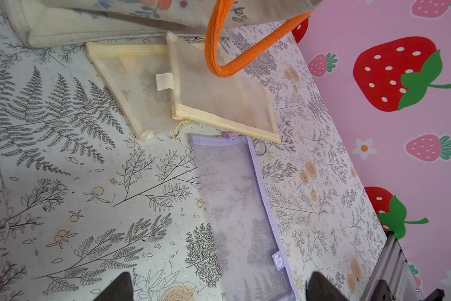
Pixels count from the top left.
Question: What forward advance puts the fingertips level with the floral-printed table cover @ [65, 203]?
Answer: Approx. 3.2in.

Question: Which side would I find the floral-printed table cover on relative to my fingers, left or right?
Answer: Left, no doubt.

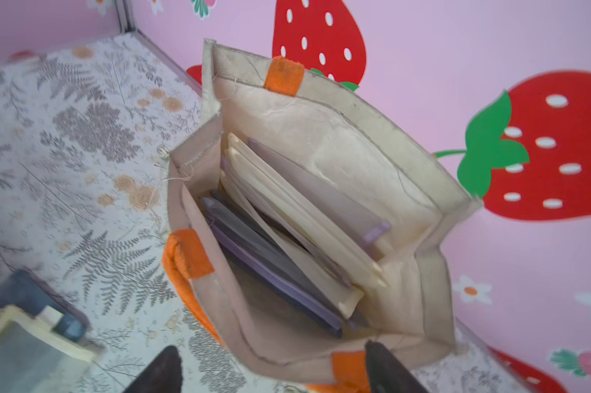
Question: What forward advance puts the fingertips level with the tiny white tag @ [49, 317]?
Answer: Approx. 6.4in.

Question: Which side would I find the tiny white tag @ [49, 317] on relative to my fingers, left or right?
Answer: Left, no doubt.

